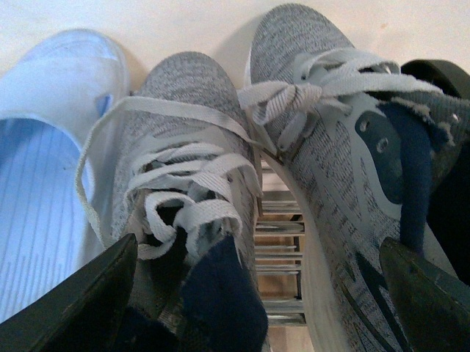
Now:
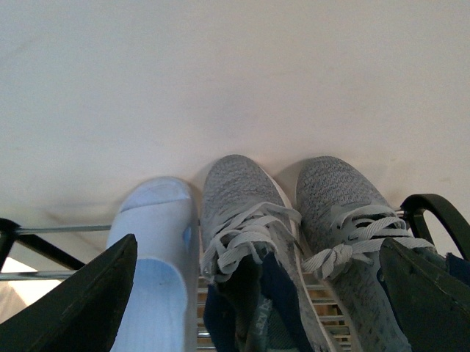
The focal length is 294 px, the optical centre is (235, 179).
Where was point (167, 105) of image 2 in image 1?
out of view
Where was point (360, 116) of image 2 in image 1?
out of view
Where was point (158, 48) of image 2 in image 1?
out of view
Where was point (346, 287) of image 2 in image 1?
[308, 158]
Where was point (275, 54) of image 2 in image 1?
out of view
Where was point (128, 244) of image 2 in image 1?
on the gripper
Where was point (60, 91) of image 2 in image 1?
out of view
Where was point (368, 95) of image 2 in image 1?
out of view
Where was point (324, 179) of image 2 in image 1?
[290, 26]
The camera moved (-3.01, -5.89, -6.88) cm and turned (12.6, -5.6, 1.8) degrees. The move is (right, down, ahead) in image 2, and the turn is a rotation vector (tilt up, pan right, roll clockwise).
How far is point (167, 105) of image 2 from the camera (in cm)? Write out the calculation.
Match in image 1: out of view, so can't triangulate
Depth by eye: about 24.9 cm
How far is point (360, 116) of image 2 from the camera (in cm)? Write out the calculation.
Match in image 1: out of view, so can't triangulate
Depth by eye: about 26.3 cm
